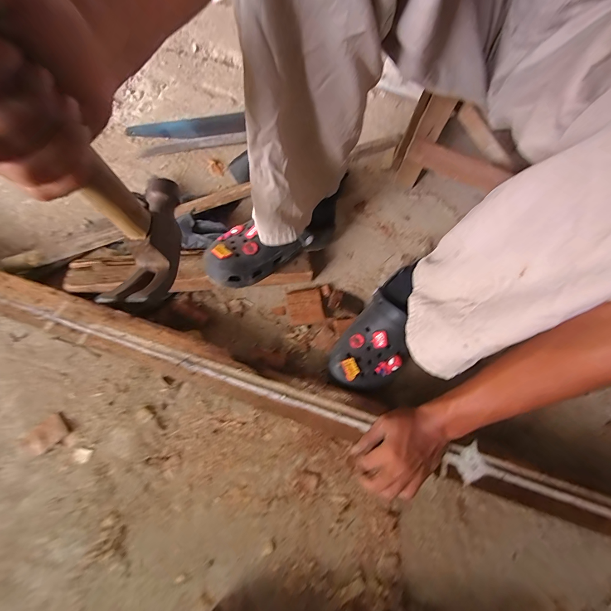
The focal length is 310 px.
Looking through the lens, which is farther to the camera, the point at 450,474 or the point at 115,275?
the point at 115,275

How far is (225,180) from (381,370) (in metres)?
0.485

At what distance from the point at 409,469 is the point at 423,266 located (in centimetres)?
26.2

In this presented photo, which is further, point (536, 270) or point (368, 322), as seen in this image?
point (368, 322)

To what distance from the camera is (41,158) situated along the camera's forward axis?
15.2 centimetres

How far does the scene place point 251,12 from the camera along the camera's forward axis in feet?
0.665

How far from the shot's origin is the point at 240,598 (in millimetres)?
413

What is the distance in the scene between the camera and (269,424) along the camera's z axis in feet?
1.593

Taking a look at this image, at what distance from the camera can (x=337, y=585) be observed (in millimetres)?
424

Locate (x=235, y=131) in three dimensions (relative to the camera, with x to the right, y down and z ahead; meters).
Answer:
(-0.148, -0.370, 0.656)

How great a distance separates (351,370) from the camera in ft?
1.542

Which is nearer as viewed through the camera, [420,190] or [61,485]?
[61,485]

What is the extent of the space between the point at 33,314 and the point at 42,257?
12.0 cm

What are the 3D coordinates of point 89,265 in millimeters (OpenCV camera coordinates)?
(-353, -65, 504)

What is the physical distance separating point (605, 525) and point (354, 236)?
56.5cm

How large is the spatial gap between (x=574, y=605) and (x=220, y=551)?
50.2 centimetres

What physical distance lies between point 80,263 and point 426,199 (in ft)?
2.163

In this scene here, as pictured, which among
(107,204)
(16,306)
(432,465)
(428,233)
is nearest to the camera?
(107,204)

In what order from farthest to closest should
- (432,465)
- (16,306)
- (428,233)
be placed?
(428,233) → (16,306) → (432,465)

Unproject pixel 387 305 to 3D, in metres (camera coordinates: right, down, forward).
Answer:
(0.127, 0.000, 0.476)

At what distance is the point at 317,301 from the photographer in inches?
21.52

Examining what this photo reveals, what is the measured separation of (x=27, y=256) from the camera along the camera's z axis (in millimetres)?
528

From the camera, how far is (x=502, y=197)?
24.9 cm
